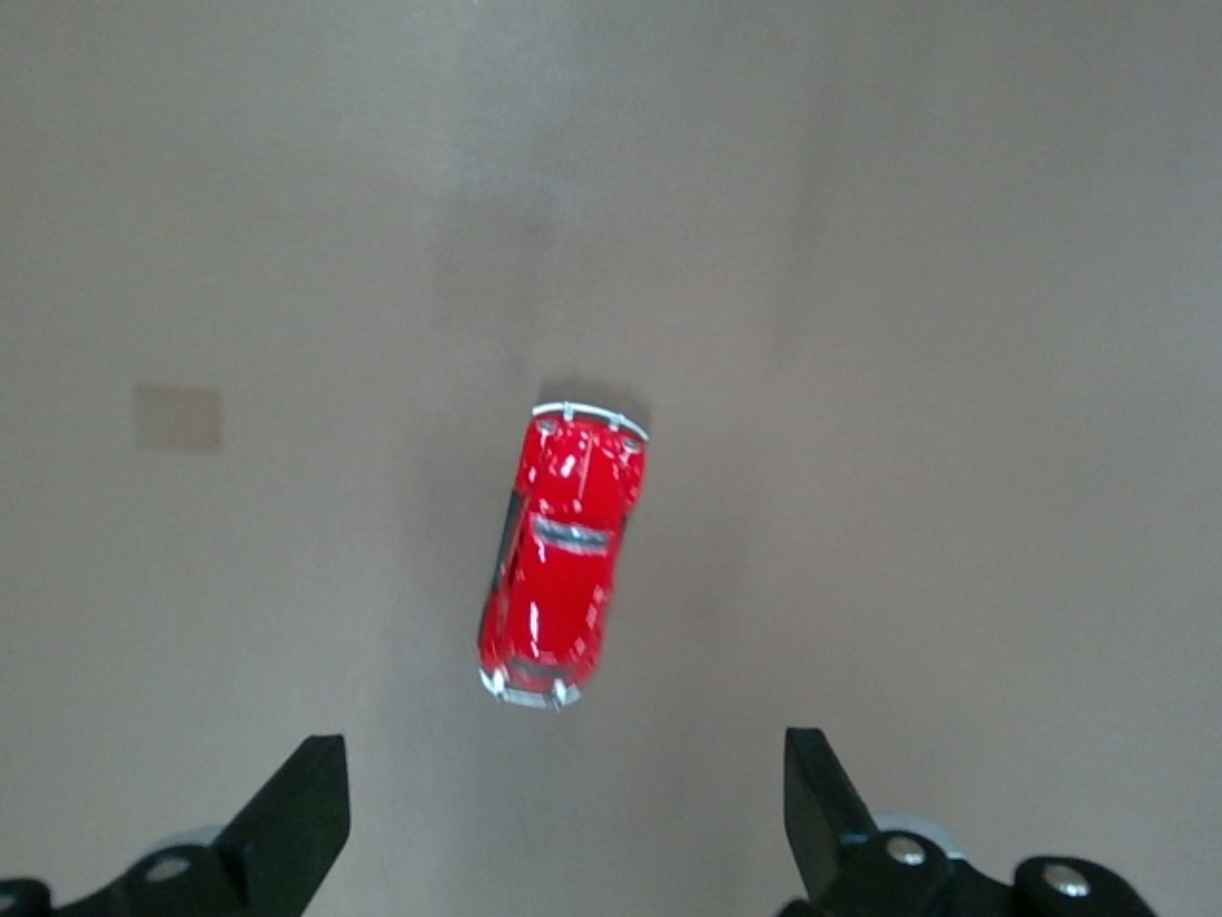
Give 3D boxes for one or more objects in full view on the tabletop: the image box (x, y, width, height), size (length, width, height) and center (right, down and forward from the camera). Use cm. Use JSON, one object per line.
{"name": "red toy car", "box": [477, 401, 170, 308], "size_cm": [11.7, 4.4, 2.7], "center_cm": [-2.0, 3.9, 27.5]}

